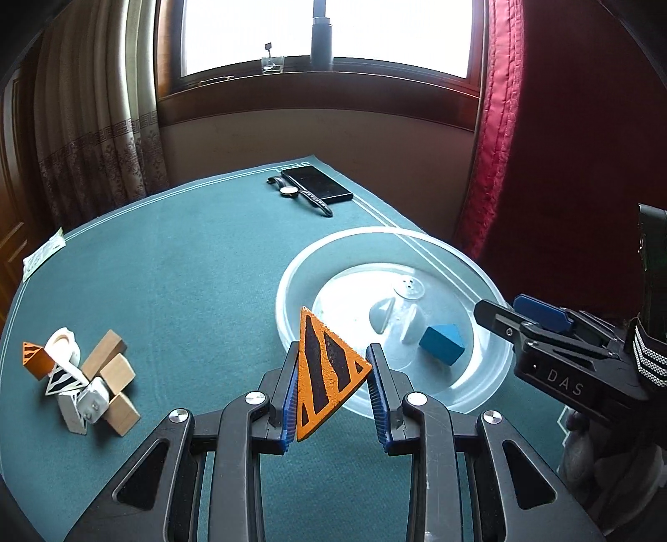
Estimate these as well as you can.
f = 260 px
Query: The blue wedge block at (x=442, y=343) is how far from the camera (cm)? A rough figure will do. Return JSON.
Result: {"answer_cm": 20}
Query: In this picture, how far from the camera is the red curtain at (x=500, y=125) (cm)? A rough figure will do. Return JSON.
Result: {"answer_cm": 39}
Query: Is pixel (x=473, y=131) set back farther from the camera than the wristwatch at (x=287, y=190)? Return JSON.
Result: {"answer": true}
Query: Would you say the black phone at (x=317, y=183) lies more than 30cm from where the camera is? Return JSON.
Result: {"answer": true}
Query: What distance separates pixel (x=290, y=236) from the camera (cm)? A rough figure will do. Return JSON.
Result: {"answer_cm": 34}
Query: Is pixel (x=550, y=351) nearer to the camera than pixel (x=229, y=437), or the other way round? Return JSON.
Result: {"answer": "pixel (x=229, y=437)"}
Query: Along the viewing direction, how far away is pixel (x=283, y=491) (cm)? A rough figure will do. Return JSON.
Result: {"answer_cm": 13}
